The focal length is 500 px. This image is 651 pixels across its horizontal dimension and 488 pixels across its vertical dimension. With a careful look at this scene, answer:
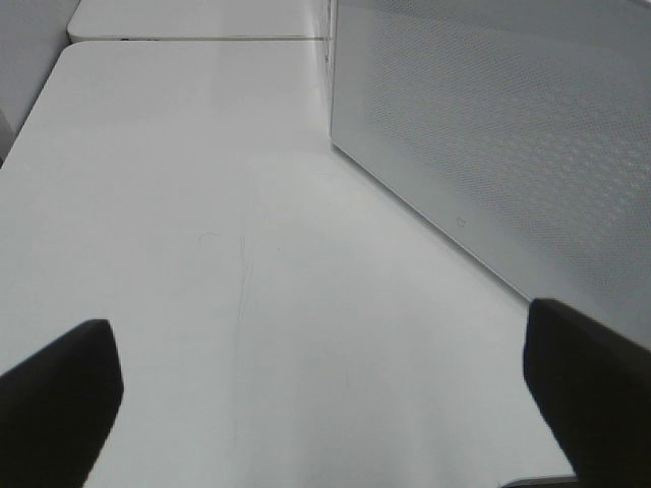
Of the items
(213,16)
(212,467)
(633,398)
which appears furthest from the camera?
(213,16)

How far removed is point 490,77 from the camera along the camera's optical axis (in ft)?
1.151

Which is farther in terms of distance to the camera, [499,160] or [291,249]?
[291,249]

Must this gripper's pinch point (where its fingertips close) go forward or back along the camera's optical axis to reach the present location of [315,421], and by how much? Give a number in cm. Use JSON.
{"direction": "forward", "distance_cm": 23.5}

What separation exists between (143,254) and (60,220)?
0.313 feet

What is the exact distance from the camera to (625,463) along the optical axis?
87 millimetres

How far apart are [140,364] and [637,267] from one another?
35.3cm

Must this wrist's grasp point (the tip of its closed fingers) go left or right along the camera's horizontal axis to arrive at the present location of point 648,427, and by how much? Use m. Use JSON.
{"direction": "right", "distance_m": 0.053}

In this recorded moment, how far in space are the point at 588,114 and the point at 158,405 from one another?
0.345m

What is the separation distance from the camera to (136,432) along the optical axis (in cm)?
34.8

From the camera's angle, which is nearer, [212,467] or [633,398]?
[633,398]

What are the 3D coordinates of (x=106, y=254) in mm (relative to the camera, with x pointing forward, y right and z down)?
(449, -193, 29)

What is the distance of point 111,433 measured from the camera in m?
0.347

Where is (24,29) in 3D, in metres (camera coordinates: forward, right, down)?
(0.582, -0.343, -0.220)

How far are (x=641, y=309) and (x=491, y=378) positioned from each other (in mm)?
112

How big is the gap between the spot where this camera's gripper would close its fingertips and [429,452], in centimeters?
26.5

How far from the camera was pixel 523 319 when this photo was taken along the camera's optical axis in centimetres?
41.5

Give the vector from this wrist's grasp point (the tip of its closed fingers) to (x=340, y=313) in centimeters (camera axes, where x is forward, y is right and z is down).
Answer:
(29.3, 1.4, 4.4)

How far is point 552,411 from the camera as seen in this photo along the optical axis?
111mm

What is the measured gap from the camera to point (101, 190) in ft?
1.647

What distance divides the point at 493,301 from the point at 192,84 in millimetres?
437

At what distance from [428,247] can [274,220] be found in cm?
14.8

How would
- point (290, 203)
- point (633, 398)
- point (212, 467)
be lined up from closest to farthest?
point (633, 398) → point (212, 467) → point (290, 203)

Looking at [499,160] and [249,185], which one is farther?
[249,185]

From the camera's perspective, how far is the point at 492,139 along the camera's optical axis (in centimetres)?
37.4

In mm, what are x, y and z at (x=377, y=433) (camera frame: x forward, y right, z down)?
(350, 38, 147)

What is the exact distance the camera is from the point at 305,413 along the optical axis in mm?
358
